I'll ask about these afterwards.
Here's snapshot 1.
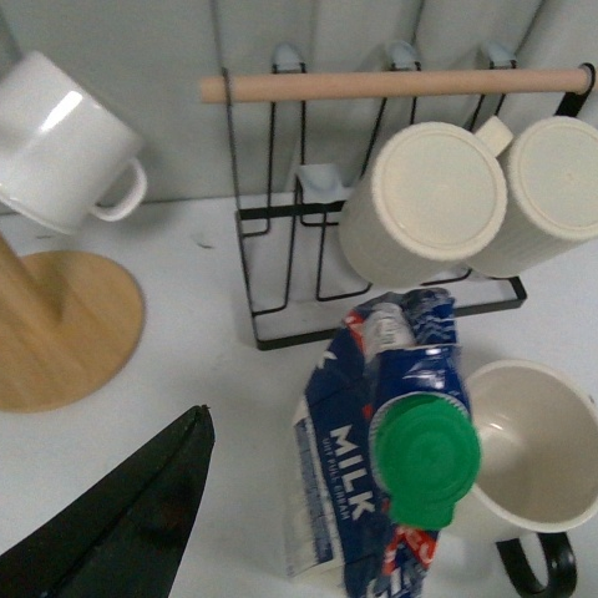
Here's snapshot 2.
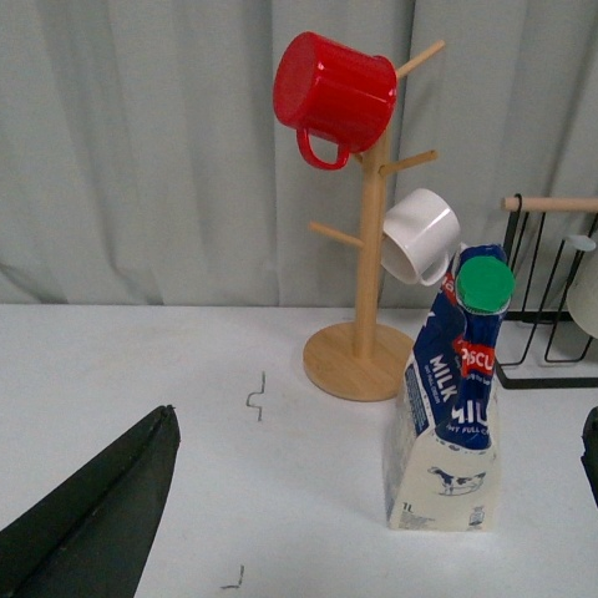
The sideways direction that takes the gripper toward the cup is right.
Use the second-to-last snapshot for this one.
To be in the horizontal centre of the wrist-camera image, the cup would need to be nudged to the right.
